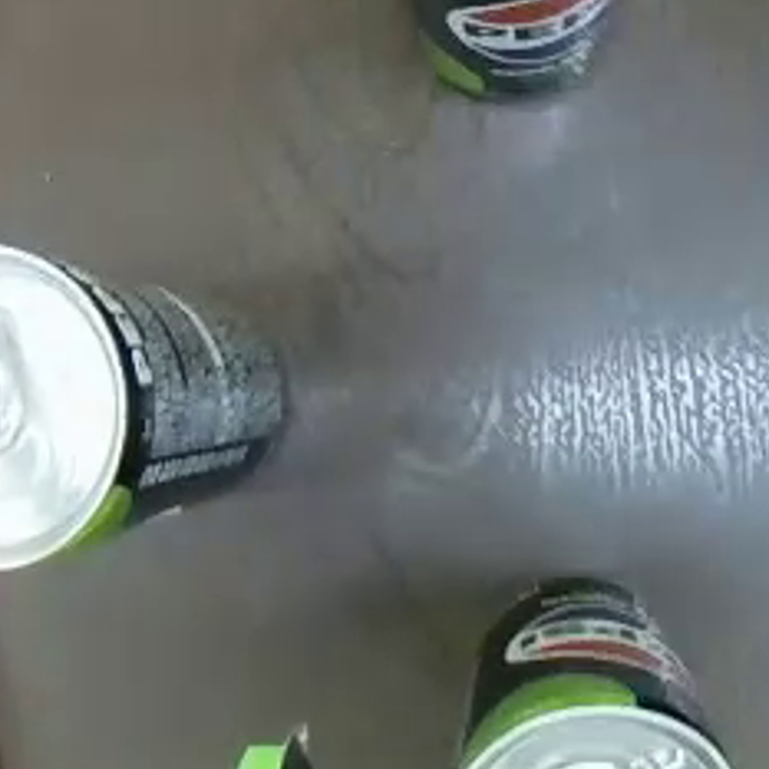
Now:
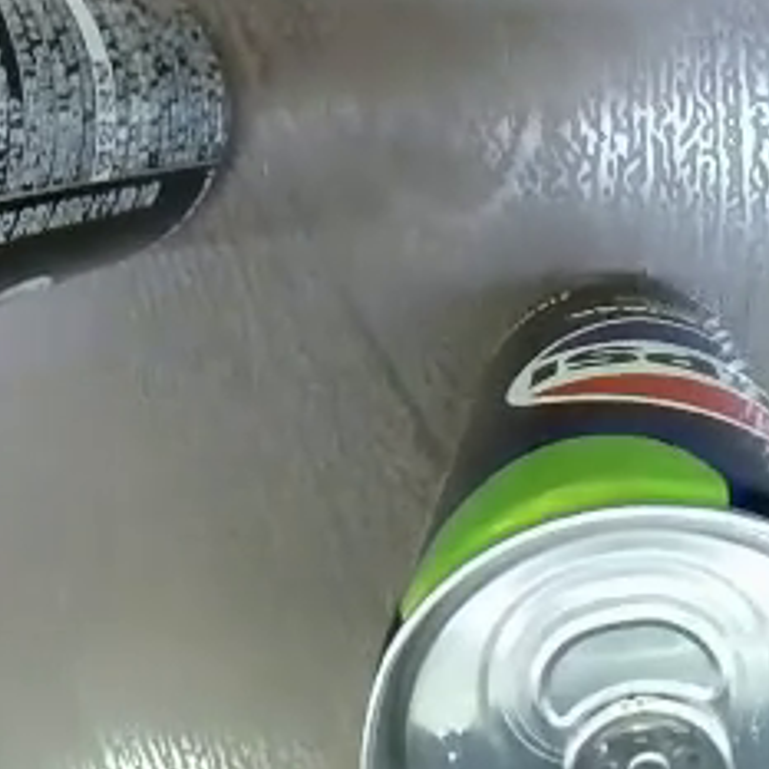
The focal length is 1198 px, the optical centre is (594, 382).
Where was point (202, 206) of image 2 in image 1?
[266, 463]
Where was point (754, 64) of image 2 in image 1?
[646, 349]
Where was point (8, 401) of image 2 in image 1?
[117, 610]
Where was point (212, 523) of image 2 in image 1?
[274, 698]
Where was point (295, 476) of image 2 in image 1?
[335, 660]
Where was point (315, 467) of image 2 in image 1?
[350, 653]
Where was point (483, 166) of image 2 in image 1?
[462, 431]
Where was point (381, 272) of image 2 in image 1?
[394, 510]
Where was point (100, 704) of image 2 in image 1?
out of view
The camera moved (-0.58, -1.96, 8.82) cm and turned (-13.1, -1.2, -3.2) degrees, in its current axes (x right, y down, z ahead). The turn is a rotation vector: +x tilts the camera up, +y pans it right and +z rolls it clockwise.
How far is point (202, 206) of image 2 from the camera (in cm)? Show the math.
Match in image 1: (266, 463)
Lens distortion: too large to triangulate
Depth by eye: about 20.9 cm
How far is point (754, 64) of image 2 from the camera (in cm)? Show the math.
Match in image 1: (646, 349)
Lens distortion: too large to triangulate
Depth by eye: about 20.3 cm
